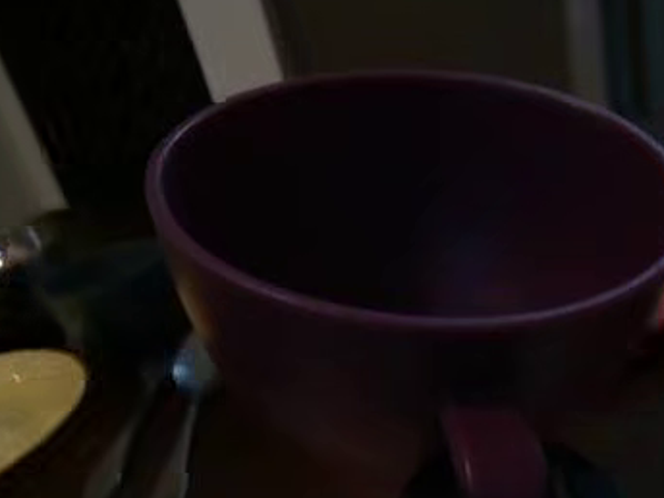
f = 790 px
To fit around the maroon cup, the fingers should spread 8 centimetres.
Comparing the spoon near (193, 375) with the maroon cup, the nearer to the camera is the maroon cup.
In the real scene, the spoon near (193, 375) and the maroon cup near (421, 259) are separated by 30 centimetres, point to point.
